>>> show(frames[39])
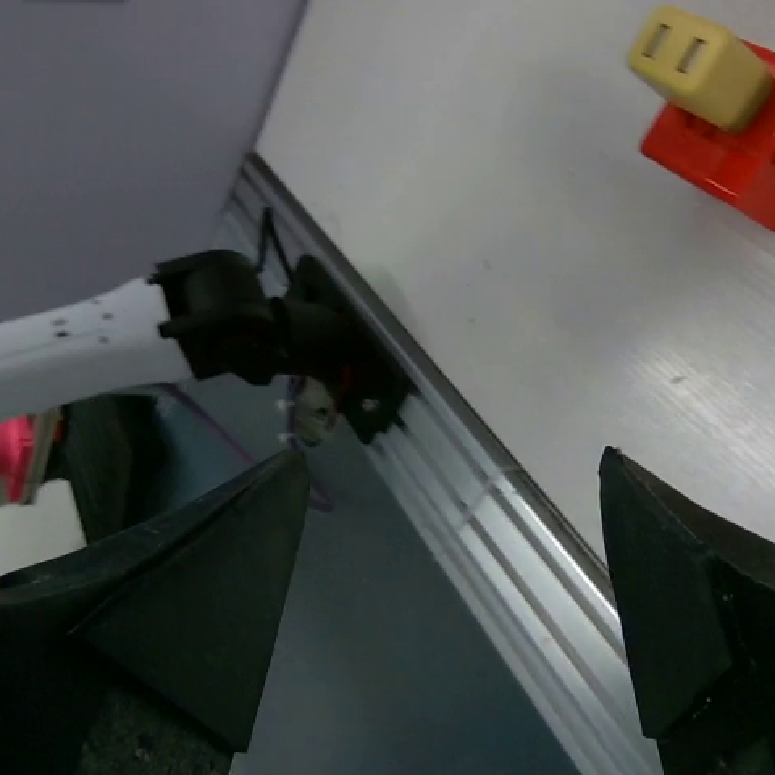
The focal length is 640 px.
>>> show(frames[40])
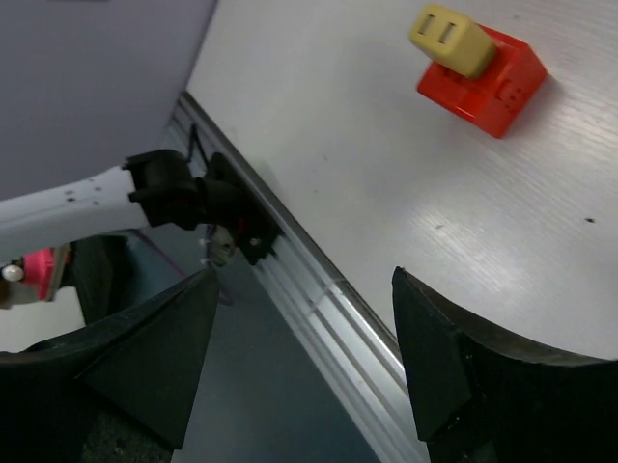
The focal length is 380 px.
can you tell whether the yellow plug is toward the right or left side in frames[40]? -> Right.
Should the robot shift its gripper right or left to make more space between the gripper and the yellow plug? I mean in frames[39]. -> Left.
